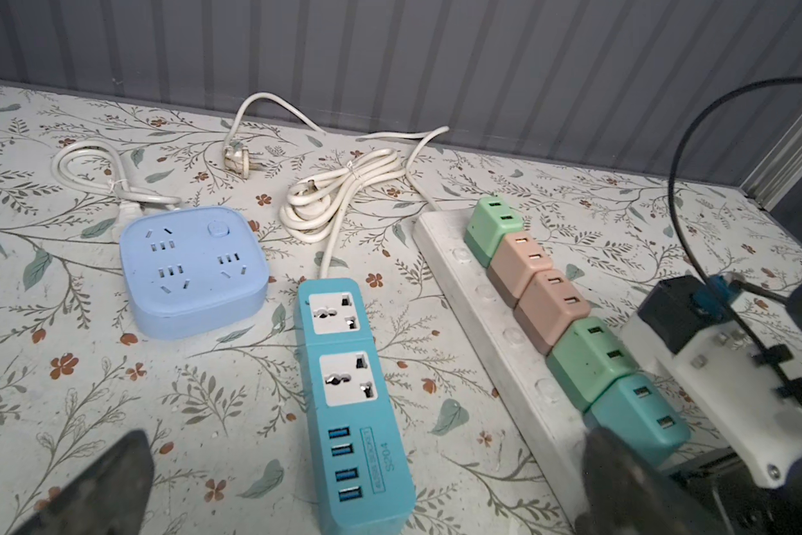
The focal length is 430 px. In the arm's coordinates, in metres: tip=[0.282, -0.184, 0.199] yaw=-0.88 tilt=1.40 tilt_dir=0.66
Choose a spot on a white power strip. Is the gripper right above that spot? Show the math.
White power strip: pixel (482, 327)
Going straight down, the gripper lands: below the image
Gap right in the image ~ 0.128 m
Gap up in the image ~ 0.176 m
Image right, in the arm's axes = (cos(yaw), sin(yaw)) = (cos(-0.88), sin(-0.88)) = (0.637, -0.771)
Image up, in the arm's axes = (-sin(yaw), cos(yaw)) = (0.771, 0.637)
Move = gap right * image right + gap up * image up = 0.128 * (0.637, -0.771) + 0.176 * (0.771, 0.637) = (0.217, 0.013) m
Target = tip + move = (0.282, -0.184) + (0.217, 0.013) = (0.499, -0.171) m
Length of the move = sqrt(0.217**2 + 0.013**2) = 0.217 m
Lined up (within 0.02 m)? 0.217 >= 0.02, so no
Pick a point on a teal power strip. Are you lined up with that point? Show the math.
Teal power strip: pixel (353, 422)
Going straight down, the gripper lands: below the image
Gap right in the image ~ 0.025 m
Gap up in the image ~ 0.092 m
Image right, in the arm's axes = (cos(yaw), sin(yaw)) = (cos(-0.88), sin(-0.88)) = (0.637, -0.771)
Image up, in the arm's axes = (-sin(yaw), cos(yaw)) = (0.771, 0.637)
Move = gap right * image right + gap up * image up = 0.025 * (0.637, -0.771) + 0.092 * (0.771, 0.637) = (0.087, 0.039) m
Target = tip + move = (0.282, -0.184) + (0.087, 0.039) = (0.369, -0.145) m
Length of the move = sqrt(0.087**2 + 0.039**2) = 0.095 m
Lined up (within 0.02 m)? 0.095 >= 0.02, so no
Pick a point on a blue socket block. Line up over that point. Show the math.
Blue socket block: pixel (193, 274)
Going straight down, the gripper lands: below the image
Gap right in the image ~ -0.096 m
Gap up in the image ~ 0.182 m
Image right, in the arm's axes = (cos(yaw), sin(yaw)) = (cos(-0.88), sin(-0.88)) = (0.637, -0.771)
Image up, in the arm's axes = (-sin(yaw), cos(yaw)) = (0.771, 0.637)
Move = gap right * image right + gap up * image up = -0.096 * (0.637, -0.771) + 0.182 * (0.771, 0.637) = (0.079, 0.190) m
Target = tip + move = (0.282, -0.184) + (0.079, 0.190) = (0.361, 0.006) m
Length of the move = sqrt(0.079**2 + 0.190**2) = 0.206 m
Lined up before the move (within 0.02 m)? 0.206 >= 0.02, so no
